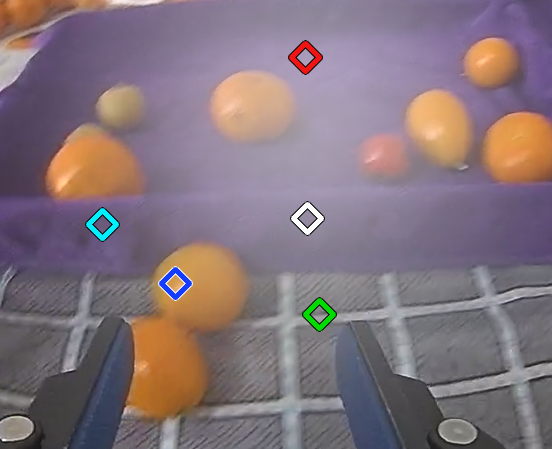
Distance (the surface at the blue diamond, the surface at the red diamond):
0.21 m.
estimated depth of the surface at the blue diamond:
0.18 m.
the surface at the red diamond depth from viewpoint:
0.33 m.
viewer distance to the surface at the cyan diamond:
0.20 m.
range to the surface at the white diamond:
0.20 m.
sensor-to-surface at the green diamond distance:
0.20 m.
